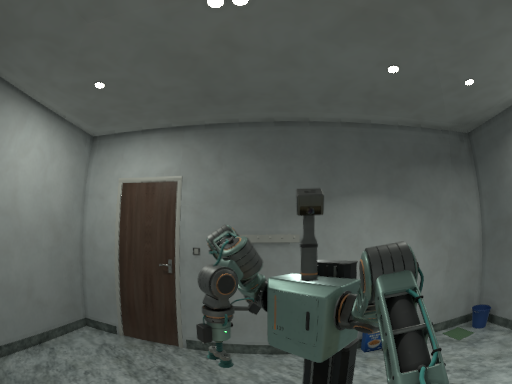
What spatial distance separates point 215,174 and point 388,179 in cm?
202.5

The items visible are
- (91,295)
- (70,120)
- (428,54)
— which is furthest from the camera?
(91,295)

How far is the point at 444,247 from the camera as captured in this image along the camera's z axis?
244.7 centimetres

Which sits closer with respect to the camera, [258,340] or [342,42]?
[342,42]

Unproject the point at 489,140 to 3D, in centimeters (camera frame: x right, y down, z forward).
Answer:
(310.7, -68.5, 222.9)

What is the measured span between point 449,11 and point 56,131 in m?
3.916

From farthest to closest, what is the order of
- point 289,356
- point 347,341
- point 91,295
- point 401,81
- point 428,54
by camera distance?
point 91,295 > point 289,356 > point 401,81 > point 428,54 > point 347,341

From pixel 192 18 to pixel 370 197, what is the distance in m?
2.468

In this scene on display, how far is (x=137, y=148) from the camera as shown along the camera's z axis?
2927mm

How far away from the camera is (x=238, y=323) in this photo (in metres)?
2.479

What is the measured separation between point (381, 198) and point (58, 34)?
11.340 ft

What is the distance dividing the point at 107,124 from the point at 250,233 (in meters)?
2.255

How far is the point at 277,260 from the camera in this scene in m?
2.580

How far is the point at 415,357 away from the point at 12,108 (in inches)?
123.46

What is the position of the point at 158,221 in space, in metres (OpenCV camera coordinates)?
(-1.137, 0.344, 2.741)

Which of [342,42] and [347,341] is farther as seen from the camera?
[342,42]

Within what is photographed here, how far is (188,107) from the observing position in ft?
8.171

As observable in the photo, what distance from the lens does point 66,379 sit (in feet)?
4.138

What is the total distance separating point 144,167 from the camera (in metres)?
2.872

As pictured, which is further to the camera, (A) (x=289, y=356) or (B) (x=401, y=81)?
(A) (x=289, y=356)

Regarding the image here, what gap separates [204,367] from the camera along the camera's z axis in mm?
2031

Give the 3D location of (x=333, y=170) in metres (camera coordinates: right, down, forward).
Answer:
(0.874, -0.243, 2.713)

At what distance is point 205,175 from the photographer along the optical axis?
2.798 metres
